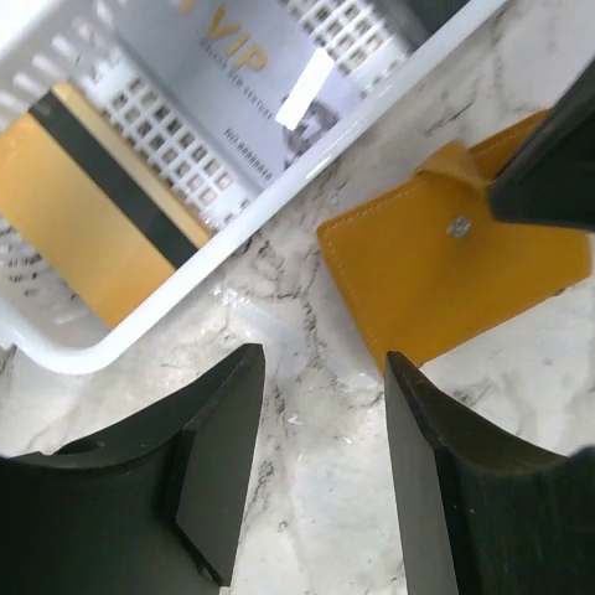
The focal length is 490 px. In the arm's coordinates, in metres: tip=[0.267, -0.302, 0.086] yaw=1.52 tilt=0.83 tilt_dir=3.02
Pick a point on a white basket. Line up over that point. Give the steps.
White basket: pixel (35, 44)
Spot straight below the gripper: (313, 336)
Error right in the picture ≈ -0.099 m
Error up in the picture ≈ 0.109 m
Picture right, in the arm's axes = (cos(yaw), sin(yaw)) = (cos(1.52), sin(1.52)) = (0.051, 0.999)
Picture up, in the arm's axes = (-sin(yaw), cos(yaw)) = (-0.999, 0.051)
Move = error right · picture right + error up · picture up = -0.099 · (0.051, 0.999) + 0.109 · (-0.999, 0.051) = (-0.114, -0.093) m
Target = tip + move = (0.267, -0.302) + (-0.114, -0.093) = (0.153, -0.395) m
Distance to move = √((-0.114)² + (-0.093)²) = 0.147 m
Lined up already (within 0.02 m)? 0.147 ≥ 0.02, so no
